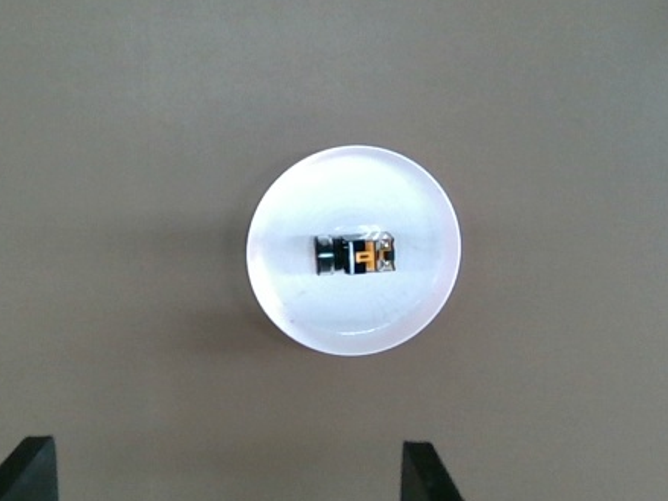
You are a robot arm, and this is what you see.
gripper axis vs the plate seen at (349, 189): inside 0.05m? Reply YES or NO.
NO

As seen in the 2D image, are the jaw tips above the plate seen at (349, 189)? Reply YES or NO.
NO

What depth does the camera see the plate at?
about 0.514m

